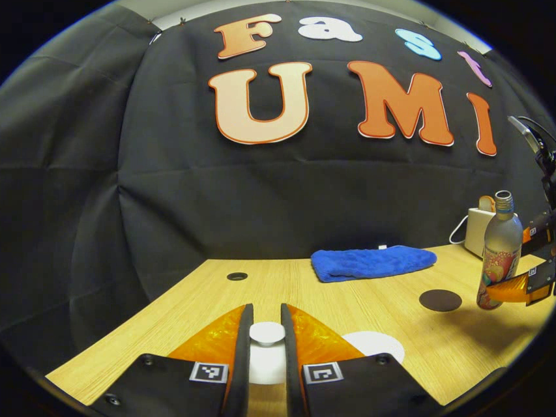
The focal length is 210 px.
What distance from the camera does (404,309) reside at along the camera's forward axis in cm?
28.8

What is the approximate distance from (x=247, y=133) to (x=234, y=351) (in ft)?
2.025

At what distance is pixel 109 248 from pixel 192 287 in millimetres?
316

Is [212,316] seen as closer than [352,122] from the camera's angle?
Yes

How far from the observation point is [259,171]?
2.002 feet

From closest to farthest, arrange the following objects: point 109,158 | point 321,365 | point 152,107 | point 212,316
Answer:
point 321,365 → point 212,316 → point 109,158 → point 152,107

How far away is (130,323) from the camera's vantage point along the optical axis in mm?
246

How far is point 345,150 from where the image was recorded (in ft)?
1.847

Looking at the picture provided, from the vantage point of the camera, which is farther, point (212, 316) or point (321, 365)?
point (212, 316)

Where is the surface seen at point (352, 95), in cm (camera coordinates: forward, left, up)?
(51.4, -22.8, 38.7)

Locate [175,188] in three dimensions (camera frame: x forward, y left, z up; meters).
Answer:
(0.601, 0.322, 0.075)

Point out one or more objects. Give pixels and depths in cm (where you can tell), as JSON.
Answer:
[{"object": "white teacup lid", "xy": [267, 333], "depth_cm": 9.3}, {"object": "dark round coaster", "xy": [440, 299]}, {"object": "uncapped silver water bottle", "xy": [498, 251]}, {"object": "wooden table", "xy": [340, 300], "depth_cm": 37.3}, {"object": "folded blue towel", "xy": [373, 262], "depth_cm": 51.4}]

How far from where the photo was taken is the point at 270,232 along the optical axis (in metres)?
0.648

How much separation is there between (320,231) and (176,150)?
1.784 ft

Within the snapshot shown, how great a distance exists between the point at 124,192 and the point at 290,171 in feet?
1.808

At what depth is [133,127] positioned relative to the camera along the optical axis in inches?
21.28

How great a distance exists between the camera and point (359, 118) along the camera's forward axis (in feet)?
1.735

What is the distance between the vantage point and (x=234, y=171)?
61.3cm
